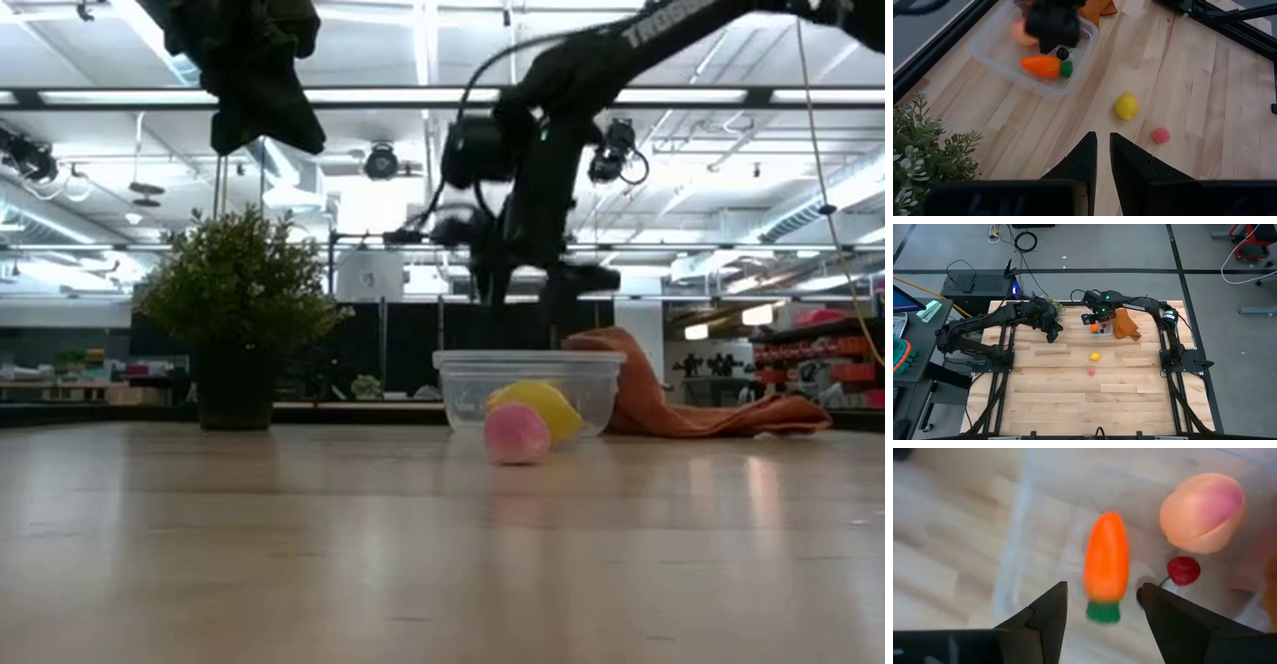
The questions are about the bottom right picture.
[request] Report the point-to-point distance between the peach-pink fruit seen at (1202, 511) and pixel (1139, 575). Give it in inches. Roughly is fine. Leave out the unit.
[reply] 3
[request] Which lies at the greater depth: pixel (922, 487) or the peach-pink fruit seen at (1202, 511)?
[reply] pixel (922, 487)
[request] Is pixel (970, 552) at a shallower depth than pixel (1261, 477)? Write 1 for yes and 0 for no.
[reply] 0
